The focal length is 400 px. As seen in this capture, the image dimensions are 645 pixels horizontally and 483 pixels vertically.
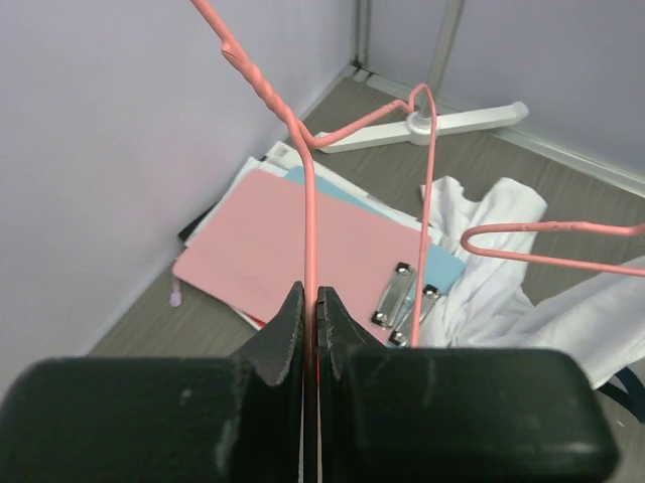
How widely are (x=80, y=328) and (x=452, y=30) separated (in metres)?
0.626

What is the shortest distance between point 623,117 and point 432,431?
806 millimetres

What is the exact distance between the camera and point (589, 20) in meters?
0.565

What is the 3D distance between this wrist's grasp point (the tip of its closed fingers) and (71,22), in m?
0.357

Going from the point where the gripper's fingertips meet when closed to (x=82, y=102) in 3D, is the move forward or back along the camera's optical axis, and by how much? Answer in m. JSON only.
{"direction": "forward", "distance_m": 0.230}

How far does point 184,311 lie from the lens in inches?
21.75

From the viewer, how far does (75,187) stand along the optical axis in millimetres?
415

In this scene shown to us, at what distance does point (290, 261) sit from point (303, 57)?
36.0 cm

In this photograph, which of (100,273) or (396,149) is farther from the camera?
(396,149)

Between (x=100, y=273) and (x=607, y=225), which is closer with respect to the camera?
(x=100, y=273)

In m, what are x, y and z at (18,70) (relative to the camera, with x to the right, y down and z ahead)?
(-0.252, -0.143, 0.323)

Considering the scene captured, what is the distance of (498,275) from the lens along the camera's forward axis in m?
0.513

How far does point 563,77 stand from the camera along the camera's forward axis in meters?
0.643

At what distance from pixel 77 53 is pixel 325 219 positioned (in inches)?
13.96

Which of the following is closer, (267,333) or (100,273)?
(267,333)

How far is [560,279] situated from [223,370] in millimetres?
623

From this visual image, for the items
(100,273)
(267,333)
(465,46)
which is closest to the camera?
(267,333)

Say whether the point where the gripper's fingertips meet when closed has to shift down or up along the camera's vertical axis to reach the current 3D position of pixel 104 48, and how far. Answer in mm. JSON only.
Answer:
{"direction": "up", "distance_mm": 205}

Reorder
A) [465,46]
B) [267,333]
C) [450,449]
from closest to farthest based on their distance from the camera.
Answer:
[450,449]
[267,333]
[465,46]

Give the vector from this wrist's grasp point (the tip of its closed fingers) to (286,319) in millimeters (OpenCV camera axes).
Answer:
(-7, 3, -40)

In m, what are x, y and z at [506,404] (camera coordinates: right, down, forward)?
(0.015, 0.013, 0.032)

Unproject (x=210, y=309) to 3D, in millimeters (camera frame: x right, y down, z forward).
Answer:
(-158, 92, 553)

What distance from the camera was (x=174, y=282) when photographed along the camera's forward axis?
22.42 inches

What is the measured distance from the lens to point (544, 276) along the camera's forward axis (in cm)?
55.5

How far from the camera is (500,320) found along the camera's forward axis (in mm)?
478

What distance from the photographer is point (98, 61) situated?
37.5 cm

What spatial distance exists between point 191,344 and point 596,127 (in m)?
0.742
